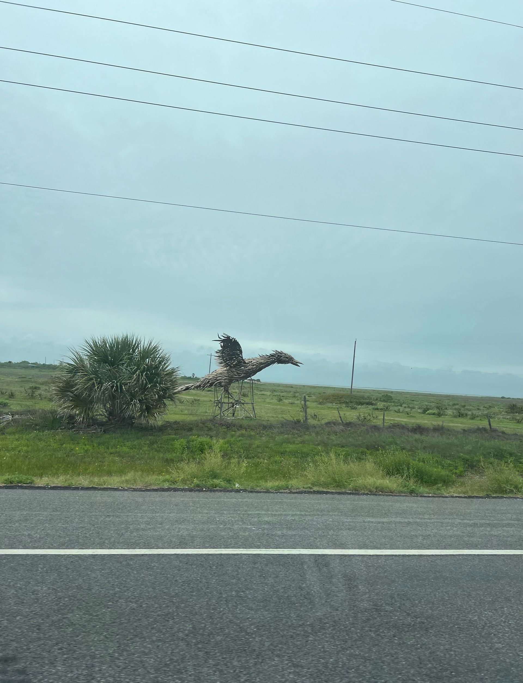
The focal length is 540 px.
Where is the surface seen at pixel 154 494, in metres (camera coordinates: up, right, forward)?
(-2.52, -1.76, 8.95)

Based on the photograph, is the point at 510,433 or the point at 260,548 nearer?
the point at 260,548

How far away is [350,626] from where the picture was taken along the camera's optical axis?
3.81m

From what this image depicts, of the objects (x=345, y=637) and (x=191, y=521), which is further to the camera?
(x=191, y=521)

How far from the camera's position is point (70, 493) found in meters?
8.68

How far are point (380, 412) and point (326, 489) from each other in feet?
133

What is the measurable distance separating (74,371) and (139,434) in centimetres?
363

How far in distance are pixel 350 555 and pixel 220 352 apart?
1970 cm

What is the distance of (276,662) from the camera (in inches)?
130

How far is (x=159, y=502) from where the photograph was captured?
26.6 ft

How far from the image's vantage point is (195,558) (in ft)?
17.0

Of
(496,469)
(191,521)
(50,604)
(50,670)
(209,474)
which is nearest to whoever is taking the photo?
(50,670)

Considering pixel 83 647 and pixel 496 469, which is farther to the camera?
pixel 496 469

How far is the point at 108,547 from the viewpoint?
548 centimetres

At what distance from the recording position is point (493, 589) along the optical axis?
4.67 metres

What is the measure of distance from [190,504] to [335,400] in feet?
210

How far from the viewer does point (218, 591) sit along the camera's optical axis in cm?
434

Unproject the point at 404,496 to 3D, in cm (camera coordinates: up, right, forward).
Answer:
(-290, 268, 1021)

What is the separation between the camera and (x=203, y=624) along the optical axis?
12.3 ft

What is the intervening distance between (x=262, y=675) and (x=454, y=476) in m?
11.8

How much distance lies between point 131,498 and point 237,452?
8.72 m

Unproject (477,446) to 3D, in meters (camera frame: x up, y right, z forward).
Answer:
(-3.72, 7.65, 19.30)

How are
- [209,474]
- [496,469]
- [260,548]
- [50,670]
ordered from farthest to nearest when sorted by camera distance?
[496,469]
[209,474]
[260,548]
[50,670]
